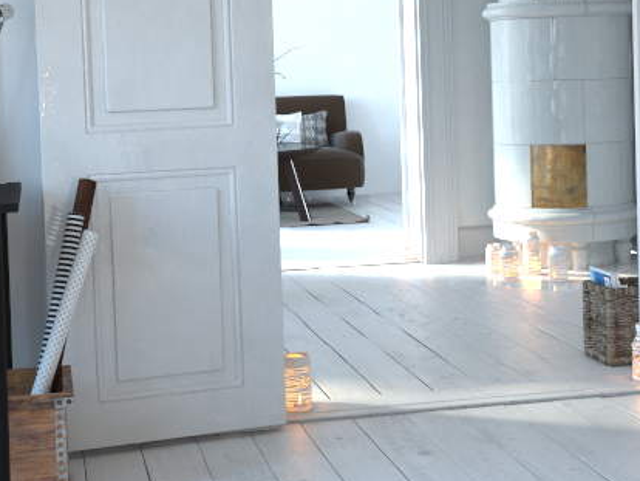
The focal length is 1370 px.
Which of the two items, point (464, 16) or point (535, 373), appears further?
point (464, 16)

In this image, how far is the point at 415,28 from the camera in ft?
23.3

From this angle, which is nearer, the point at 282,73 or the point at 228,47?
the point at 228,47

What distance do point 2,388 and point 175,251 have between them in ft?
2.61

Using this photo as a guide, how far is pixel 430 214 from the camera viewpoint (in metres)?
7.20

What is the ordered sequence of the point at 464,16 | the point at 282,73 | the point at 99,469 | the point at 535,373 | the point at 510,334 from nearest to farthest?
the point at 99,469, the point at 535,373, the point at 510,334, the point at 464,16, the point at 282,73

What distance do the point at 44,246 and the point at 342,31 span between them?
25.0 feet

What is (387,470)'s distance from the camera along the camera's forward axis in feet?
11.8

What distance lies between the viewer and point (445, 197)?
720 centimetres

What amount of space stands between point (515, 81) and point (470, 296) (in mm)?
1240

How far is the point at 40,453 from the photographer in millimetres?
3334

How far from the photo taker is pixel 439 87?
713 centimetres

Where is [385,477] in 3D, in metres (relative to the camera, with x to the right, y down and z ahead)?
(0.17, 0.60, 3.53)

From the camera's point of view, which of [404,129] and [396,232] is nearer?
[404,129]

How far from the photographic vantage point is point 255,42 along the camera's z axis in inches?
151

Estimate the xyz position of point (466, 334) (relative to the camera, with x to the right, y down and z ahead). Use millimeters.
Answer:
(562, 359, 5310)

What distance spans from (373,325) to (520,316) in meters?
0.61

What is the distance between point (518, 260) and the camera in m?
6.56

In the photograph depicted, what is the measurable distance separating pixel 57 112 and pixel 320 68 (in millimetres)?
7513

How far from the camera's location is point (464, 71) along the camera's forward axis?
7.20 metres

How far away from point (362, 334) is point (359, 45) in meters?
6.03

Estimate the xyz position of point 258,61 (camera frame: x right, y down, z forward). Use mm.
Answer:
(-173, -508, 3854)

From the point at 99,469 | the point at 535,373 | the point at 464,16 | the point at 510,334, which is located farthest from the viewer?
the point at 464,16
